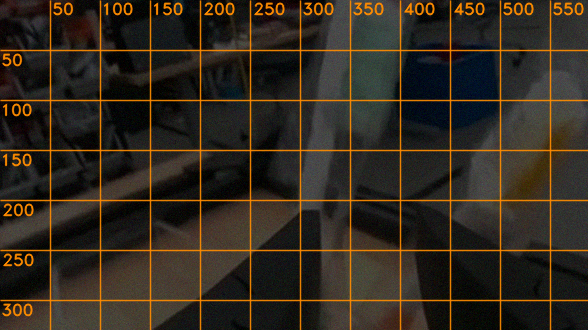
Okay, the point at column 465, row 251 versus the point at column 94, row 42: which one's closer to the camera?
the point at column 465, row 251
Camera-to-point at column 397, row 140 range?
9.5 ft
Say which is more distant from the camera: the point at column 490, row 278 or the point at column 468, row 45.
the point at column 468, row 45
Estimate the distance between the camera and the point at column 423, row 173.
7.9 ft
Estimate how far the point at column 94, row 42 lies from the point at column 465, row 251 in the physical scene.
6.7 ft
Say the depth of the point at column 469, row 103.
9.3 ft
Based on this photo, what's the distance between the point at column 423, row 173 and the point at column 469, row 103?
2.3 ft
